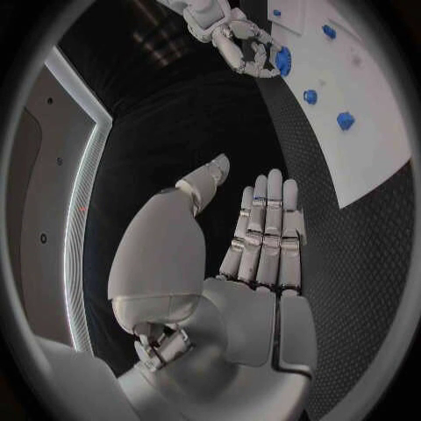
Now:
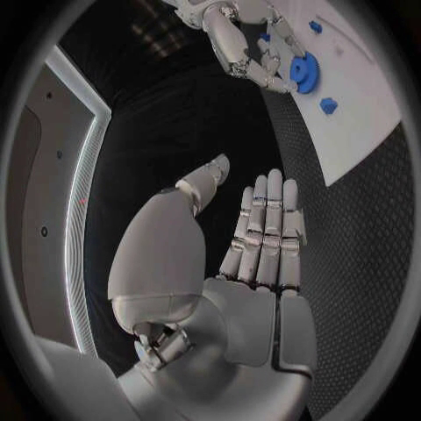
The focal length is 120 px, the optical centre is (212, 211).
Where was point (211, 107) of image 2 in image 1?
[212, 115]
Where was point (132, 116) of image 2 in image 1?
[132, 124]
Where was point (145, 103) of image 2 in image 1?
[145, 112]
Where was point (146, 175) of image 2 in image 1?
[147, 185]
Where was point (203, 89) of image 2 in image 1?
[203, 97]
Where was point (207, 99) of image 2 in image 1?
[208, 107]
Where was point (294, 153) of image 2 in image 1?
[301, 163]
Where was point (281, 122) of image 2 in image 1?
[287, 130]
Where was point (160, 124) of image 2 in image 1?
[160, 132]
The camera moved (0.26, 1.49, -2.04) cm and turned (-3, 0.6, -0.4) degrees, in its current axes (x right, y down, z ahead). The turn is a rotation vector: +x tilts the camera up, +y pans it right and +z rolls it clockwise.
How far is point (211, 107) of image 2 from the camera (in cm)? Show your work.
Same point in image 1: (212, 115)
Lens distortion: too large to triangulate
Estimated depth ≈ 74.3 cm
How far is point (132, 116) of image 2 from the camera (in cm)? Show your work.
Same point in image 1: (132, 124)
Lens distortion: too large to triangulate
Estimated depth ≈ 107.2 cm
